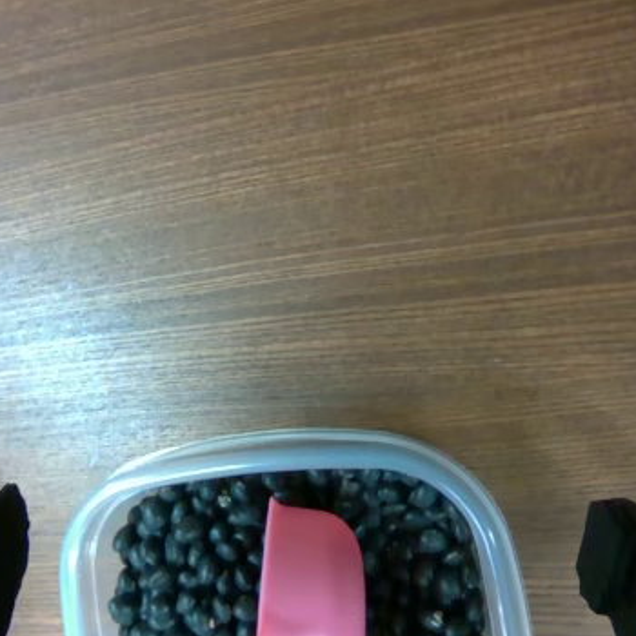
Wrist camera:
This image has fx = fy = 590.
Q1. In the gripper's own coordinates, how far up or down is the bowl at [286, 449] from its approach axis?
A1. 5.4 centimetres down

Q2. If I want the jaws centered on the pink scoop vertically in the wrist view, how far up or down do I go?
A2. 8.6 centimetres down

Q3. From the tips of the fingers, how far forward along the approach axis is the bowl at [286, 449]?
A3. 8.9 centimetres

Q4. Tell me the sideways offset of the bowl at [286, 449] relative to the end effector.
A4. 1.0 centimetres to the left

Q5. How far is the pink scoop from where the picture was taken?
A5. 19.5 centimetres

